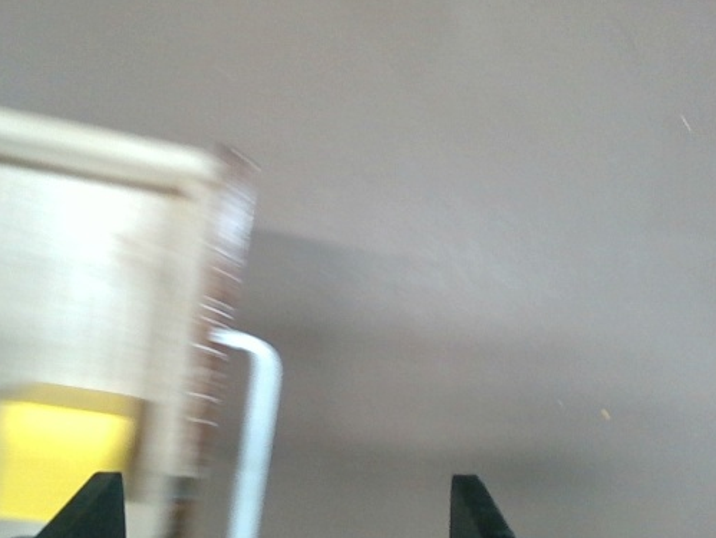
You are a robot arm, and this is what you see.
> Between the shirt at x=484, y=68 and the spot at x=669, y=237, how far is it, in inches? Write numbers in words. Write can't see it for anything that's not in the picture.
can't see it
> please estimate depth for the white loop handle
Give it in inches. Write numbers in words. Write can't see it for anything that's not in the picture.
Sixteen inches
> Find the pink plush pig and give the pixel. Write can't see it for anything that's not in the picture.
can't see it
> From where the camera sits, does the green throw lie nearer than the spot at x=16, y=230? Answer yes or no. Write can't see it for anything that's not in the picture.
can't see it
